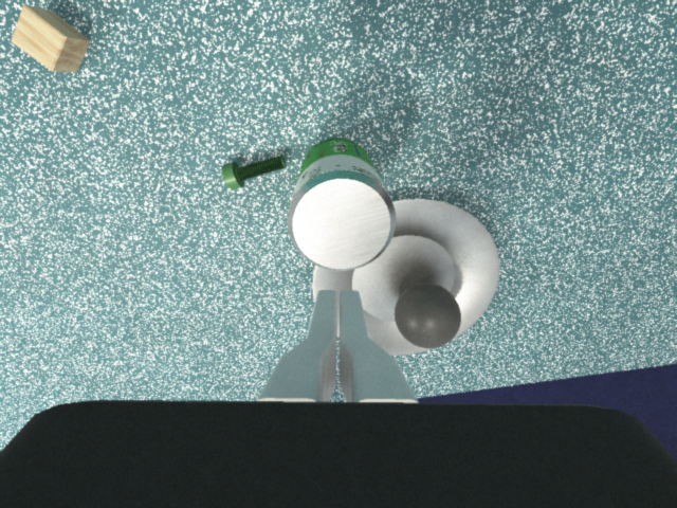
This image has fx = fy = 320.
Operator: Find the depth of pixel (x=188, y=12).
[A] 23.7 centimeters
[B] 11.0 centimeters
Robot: A
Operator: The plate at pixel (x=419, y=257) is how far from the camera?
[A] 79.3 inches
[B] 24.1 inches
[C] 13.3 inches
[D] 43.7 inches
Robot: C
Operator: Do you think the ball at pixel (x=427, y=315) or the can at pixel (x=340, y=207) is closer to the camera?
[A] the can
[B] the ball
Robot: A
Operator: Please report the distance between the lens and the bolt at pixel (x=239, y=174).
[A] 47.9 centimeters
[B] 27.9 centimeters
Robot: B
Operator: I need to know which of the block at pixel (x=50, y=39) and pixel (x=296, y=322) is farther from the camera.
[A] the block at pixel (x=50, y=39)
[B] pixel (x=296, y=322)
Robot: B
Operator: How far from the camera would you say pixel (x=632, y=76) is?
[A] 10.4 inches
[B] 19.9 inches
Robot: A
